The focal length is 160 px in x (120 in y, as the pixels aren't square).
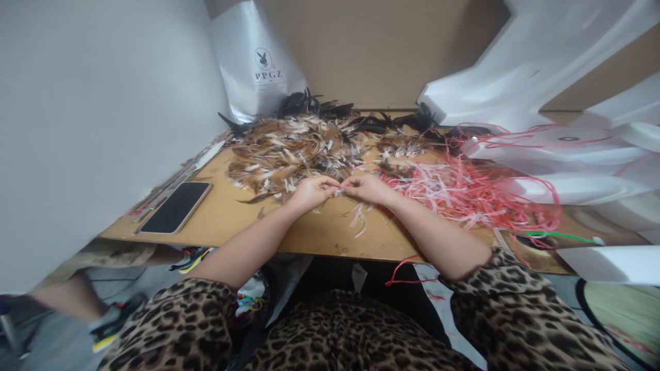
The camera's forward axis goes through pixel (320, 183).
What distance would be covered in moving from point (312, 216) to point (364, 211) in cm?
11.2

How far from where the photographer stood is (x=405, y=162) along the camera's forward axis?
0.427 m

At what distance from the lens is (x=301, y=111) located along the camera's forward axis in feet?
1.776

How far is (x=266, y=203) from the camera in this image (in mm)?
373

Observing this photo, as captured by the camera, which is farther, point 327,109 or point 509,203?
point 327,109

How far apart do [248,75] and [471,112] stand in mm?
737

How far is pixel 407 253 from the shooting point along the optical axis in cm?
28.4

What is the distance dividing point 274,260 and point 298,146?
2.458 ft

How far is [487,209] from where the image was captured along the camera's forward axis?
312mm

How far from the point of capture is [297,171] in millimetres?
378

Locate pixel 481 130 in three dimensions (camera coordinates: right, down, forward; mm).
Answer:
(532, -234, 537)

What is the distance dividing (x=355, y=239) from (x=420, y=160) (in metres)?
0.348

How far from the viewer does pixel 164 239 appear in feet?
1.037

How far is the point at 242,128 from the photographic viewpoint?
541 mm

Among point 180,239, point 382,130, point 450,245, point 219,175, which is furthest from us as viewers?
point 382,130

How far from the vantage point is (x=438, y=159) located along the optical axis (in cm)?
46.1

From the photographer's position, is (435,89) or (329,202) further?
(435,89)

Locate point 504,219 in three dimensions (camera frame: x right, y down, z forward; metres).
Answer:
(0.343, 0.087, 0.302)

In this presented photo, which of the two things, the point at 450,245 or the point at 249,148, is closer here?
the point at 450,245

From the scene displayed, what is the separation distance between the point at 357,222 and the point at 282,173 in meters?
0.215

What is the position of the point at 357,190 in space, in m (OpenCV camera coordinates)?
(0.073, 0.018, 0.322)

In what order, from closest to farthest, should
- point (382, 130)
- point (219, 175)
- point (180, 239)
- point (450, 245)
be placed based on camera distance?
1. point (450, 245)
2. point (180, 239)
3. point (219, 175)
4. point (382, 130)

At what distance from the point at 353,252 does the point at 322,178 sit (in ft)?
0.615
